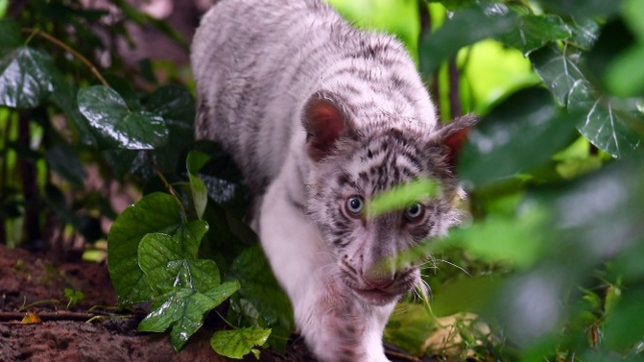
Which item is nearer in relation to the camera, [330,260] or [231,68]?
[330,260]

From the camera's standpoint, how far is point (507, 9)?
5.15 feet

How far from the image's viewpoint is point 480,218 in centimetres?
372

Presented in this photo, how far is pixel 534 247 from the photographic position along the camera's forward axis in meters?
0.91

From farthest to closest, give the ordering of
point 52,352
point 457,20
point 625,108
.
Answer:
point 52,352 → point 625,108 → point 457,20

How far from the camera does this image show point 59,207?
3.56 meters

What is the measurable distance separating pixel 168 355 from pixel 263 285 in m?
0.40

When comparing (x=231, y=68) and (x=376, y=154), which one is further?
(x=231, y=68)

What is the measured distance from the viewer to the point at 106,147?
264 centimetres

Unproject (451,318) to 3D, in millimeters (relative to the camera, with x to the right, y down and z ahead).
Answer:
(513, 543, 3175)

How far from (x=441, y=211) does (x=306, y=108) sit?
566 millimetres

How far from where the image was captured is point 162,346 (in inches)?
90.7

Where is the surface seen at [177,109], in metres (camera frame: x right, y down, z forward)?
(-0.55, -0.27, 3.05)

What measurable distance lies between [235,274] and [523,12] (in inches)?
46.6

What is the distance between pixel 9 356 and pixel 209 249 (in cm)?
72

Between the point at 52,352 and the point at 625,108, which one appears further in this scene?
the point at 52,352

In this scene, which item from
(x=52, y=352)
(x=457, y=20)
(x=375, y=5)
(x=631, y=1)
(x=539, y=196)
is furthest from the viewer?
(x=375, y=5)

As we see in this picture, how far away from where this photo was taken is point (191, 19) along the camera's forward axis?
19.3 feet

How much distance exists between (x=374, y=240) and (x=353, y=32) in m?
1.29

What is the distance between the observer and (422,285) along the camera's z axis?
275 cm

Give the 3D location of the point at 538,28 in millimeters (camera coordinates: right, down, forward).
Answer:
(461, -324, 1702)

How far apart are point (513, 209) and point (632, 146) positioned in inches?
35.7

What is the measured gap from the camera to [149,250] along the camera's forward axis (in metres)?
2.35
